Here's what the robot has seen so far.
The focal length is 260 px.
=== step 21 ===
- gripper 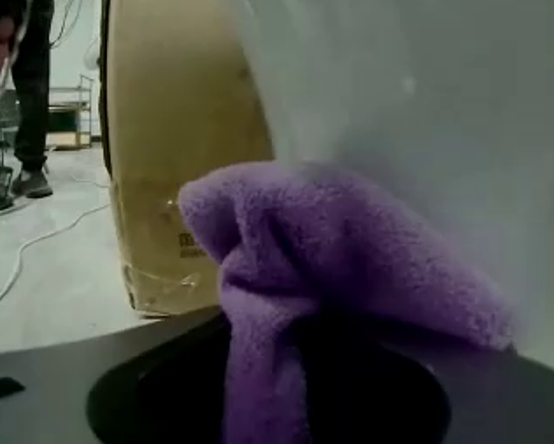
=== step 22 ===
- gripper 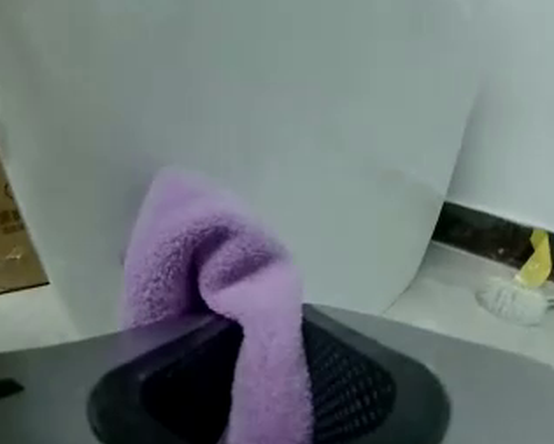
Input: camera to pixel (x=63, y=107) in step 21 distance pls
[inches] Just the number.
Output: 90.4
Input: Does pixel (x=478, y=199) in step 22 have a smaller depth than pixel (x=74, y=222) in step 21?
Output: yes
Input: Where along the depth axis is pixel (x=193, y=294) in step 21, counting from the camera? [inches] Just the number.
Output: 14.4
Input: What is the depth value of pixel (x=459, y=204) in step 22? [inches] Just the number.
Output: 19.1
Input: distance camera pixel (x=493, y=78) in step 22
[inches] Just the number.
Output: 14.1
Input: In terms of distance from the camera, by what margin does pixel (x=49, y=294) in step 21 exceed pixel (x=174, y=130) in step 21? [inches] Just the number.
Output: 3.7
